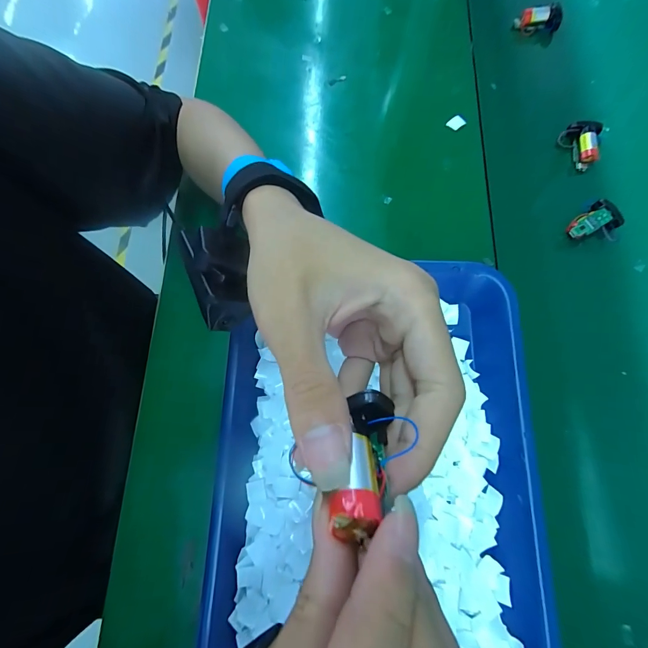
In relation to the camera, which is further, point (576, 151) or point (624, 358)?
point (624, 358)

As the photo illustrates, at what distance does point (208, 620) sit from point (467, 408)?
0.26m

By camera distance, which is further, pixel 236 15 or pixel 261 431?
pixel 236 15

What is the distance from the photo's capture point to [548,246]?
646mm

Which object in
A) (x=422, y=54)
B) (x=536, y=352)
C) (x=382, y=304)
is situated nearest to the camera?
(x=382, y=304)

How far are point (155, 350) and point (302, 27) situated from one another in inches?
17.73

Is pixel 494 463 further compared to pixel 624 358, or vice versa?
pixel 624 358

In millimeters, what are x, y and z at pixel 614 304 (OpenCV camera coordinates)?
(531, -35, 634)

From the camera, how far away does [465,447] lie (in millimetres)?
298

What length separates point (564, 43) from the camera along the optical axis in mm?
443

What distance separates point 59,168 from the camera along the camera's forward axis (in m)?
0.23

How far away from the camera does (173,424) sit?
1.143ft

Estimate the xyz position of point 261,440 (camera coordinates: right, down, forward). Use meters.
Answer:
(-0.054, 0.102, 0.303)

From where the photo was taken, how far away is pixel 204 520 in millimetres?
311

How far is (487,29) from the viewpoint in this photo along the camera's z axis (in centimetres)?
45.3

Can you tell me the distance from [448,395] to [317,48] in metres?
0.49

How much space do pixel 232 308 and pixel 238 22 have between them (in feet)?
1.52

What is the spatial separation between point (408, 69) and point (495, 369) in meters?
0.38

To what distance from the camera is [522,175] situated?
59.1 centimetres

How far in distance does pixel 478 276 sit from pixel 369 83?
0.29 metres

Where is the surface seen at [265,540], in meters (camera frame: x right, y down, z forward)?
(-0.046, 0.171, 0.275)

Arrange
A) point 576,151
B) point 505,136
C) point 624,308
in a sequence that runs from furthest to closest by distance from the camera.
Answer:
point 624,308
point 505,136
point 576,151

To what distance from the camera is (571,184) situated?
571mm
